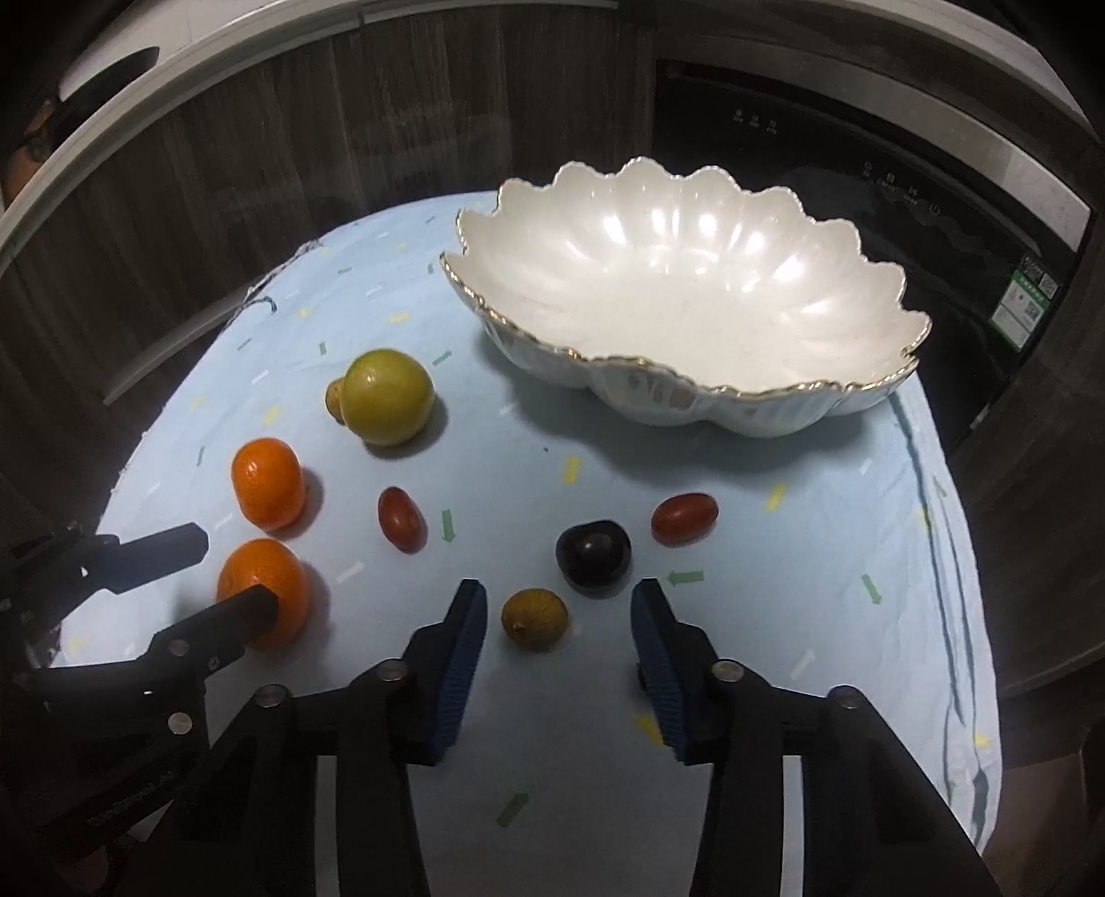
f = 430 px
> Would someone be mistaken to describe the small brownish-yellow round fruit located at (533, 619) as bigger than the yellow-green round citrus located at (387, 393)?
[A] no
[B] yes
[B] yes
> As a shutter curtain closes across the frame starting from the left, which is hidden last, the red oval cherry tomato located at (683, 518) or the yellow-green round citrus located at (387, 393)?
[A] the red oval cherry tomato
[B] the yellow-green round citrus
[A] the red oval cherry tomato
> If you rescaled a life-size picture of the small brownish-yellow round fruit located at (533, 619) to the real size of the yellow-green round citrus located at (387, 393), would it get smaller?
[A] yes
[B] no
[B] no
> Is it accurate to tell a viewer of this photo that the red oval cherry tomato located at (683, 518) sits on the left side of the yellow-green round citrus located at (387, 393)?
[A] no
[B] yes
[A] no
